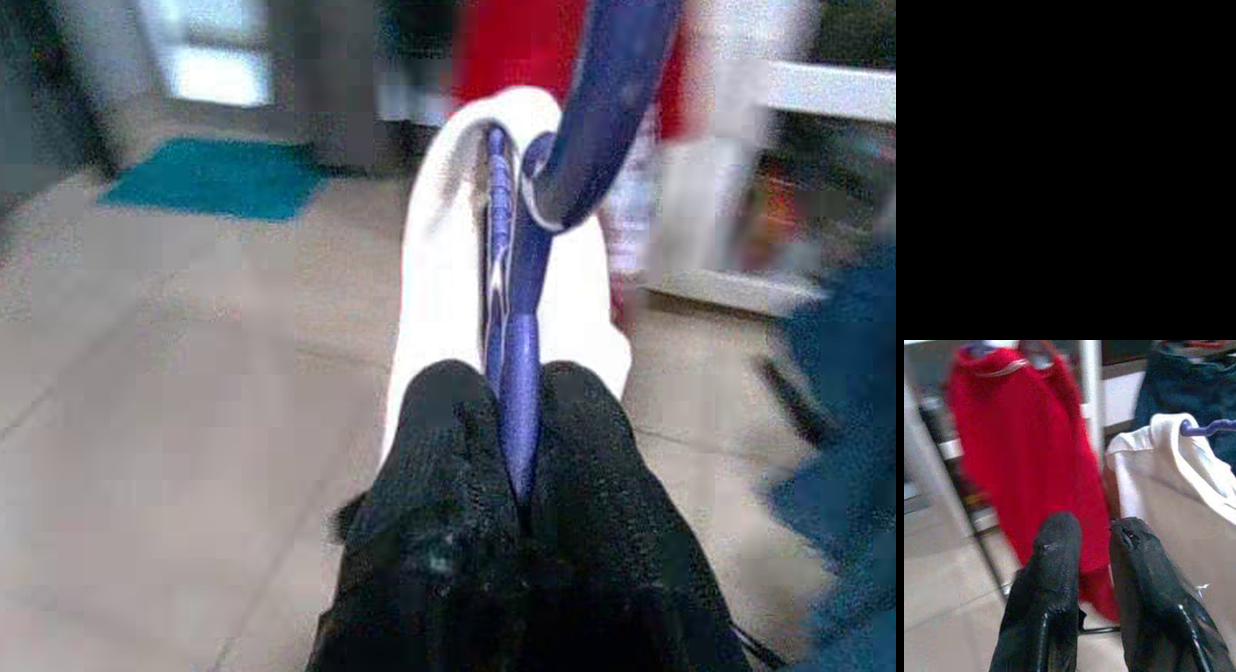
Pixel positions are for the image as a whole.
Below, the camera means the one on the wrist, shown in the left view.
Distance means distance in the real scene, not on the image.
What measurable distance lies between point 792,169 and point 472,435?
1125 millimetres

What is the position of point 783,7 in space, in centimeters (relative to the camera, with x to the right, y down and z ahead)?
(44.3, -43.5, 87.3)

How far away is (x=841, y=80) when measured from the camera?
0.91 meters

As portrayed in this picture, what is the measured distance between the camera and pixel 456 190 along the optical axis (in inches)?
5.89

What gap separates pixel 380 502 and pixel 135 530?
0.99 metres

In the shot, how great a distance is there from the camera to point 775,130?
0.99 meters

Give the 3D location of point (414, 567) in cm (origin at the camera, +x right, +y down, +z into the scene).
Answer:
(-0.3, 2.0, 5.7)

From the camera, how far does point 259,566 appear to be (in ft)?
2.91

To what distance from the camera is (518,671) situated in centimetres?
6.1

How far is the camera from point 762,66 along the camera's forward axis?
917 millimetres

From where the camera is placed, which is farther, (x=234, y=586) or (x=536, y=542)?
(x=234, y=586)

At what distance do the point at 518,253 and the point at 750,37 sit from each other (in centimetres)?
99.8

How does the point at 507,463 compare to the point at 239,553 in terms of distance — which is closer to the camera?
the point at 507,463

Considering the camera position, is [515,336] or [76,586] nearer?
[515,336]

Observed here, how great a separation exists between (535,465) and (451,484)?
1.5 centimetres

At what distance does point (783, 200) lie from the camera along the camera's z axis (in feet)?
3.50

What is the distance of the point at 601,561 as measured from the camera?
0.199ft

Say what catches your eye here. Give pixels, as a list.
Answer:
- purple hanger [505,285]
